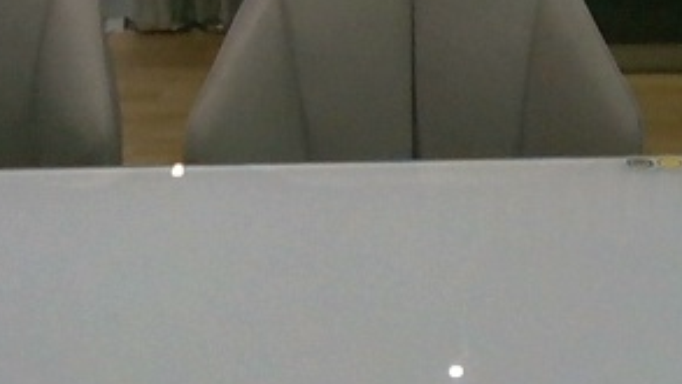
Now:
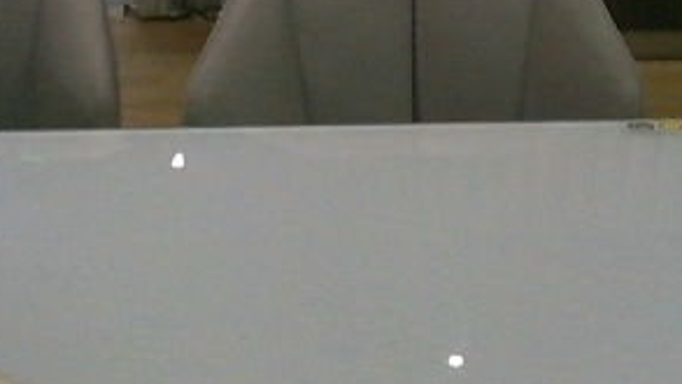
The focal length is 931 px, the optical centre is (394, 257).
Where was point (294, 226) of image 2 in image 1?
[295, 270]
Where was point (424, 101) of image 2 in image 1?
[424, 133]
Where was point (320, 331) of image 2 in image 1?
[320, 383]
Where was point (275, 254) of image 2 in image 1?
[276, 300]
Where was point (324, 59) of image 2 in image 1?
[324, 91]
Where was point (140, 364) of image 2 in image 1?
out of view
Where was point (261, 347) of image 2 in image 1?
out of view
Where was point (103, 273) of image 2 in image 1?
[106, 321]
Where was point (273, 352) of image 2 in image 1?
out of view
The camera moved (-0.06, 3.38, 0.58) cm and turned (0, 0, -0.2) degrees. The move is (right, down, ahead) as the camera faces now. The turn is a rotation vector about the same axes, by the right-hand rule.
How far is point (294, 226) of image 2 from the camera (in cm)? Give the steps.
In image 1: (295, 270)
Lens distortion: small
With the camera's turn undone = (295, 270) rotated by (0, 0, 0.2) degrees = (295, 270)
Parallax in y = 270 - 226 = 44 px
Pixels from centre = 270 - 257 = 13 px
Depth = (focal length × move down - pixels from centre × move ahead) / parallax = (931 × 3.38 - 13 × 0.58) / 44 = (3146.78 - 7.54) / 44 = 3139.24 / 44 = 71.3 cm
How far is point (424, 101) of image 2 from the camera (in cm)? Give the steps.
In image 1: (424, 133)
Lens distortion: small
With the camera's turn undone = (424, 133) rotated by (0, 0, 0.2) degrees = (424, 133)
Parallax in y = 133 - 101 = 32 px
Pixels from centre = 133 - 257 = -124 px
Depth = (focal length × move down - pixels from centre × move ahead) / parallax = (931 × 3.38 - (-124) × 0.58) / 32 = (3146.78 - (-71.92)) / 32 = 3218.7 / 32 = 100.6 cm
